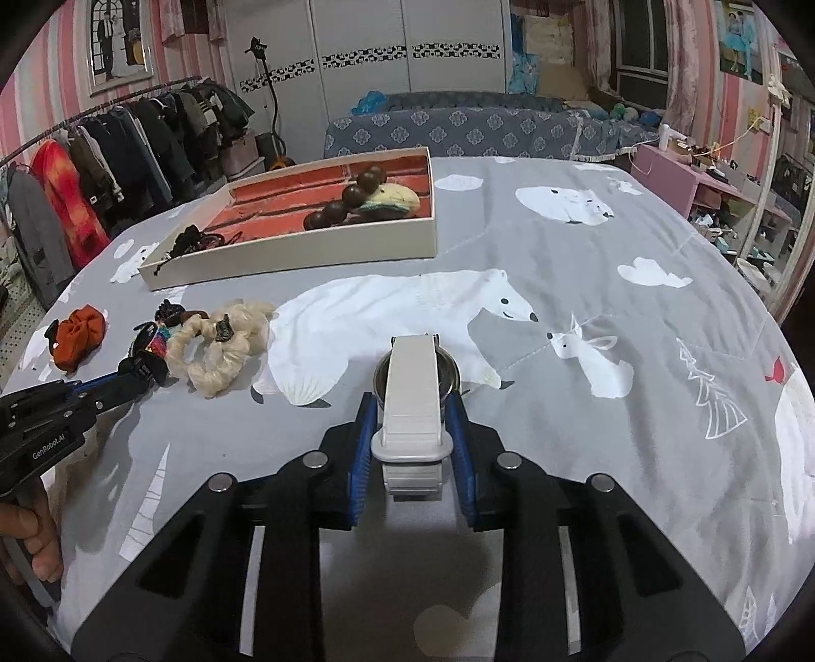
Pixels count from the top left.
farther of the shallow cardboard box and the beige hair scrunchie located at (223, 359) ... The shallow cardboard box.
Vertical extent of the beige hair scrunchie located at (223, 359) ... 2.6 cm.
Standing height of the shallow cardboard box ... 2.6 cm.
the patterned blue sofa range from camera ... 121.5 cm.
